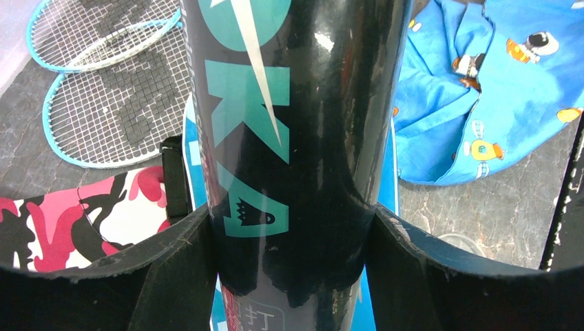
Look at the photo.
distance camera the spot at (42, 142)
Around 38.6 cm.

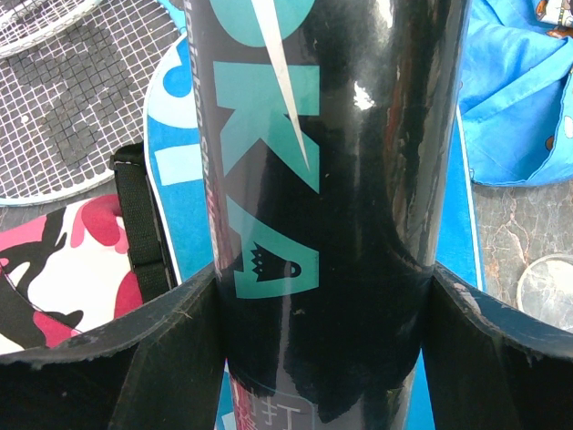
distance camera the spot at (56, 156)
Around 35.2 cm.

